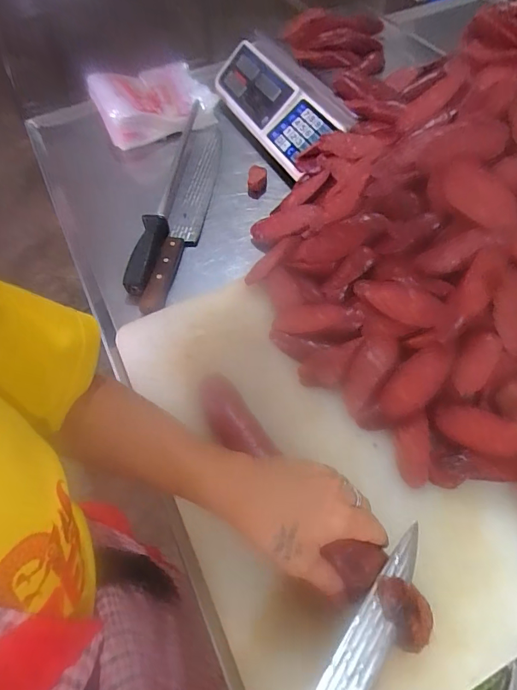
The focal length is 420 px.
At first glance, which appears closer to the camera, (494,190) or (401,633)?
(401,633)

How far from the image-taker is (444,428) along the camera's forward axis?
38.8cm

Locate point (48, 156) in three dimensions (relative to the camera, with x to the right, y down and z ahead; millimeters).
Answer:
(-369, -332, 745)

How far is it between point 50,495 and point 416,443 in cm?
31.3

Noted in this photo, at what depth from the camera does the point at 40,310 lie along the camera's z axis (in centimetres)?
29.0

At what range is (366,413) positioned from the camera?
1.376 ft

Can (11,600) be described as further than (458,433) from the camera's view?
No

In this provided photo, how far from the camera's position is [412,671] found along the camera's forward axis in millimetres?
315

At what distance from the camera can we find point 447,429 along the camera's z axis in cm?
38.6

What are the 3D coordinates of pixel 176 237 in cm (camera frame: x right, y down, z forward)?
(-11.5, -15.1, 59.3)

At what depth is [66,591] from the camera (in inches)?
8.63

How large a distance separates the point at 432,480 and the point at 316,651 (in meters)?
0.17

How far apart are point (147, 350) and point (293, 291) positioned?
18.4cm

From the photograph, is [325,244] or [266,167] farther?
[266,167]

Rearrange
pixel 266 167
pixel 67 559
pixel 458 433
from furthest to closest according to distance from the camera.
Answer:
pixel 266 167
pixel 458 433
pixel 67 559

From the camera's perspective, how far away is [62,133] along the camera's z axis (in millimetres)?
749

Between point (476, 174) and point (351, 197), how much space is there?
143 millimetres

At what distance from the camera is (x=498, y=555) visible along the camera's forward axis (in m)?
0.35

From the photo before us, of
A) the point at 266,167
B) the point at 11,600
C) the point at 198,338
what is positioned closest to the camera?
the point at 11,600

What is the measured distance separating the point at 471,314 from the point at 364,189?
20.6cm

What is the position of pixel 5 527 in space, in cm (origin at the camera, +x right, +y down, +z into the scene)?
(-11.4, 8.3, 19.2)

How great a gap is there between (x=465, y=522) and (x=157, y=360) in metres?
0.34

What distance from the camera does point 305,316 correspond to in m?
0.47
